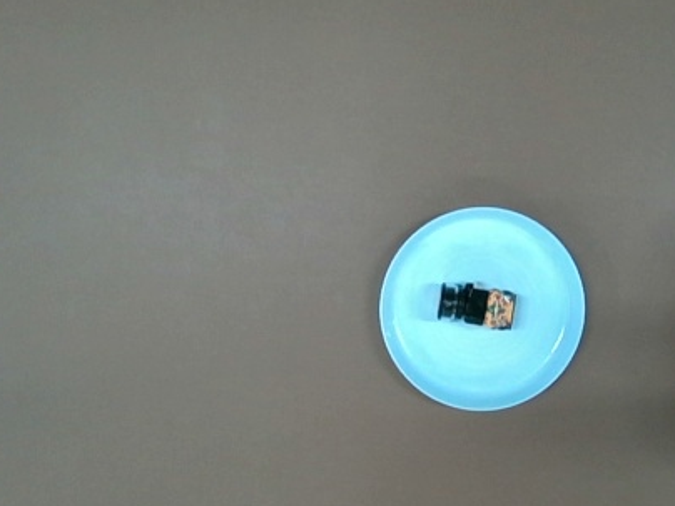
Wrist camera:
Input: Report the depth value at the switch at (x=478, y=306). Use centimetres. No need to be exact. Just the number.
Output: 57
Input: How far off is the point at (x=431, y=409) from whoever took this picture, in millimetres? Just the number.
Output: 601
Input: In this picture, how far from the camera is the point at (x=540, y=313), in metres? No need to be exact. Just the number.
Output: 0.58
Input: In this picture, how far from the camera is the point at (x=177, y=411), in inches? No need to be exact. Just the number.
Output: 25
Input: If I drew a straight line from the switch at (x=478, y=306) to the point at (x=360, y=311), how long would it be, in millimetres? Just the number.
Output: 113
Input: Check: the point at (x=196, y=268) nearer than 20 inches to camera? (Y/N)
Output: N.
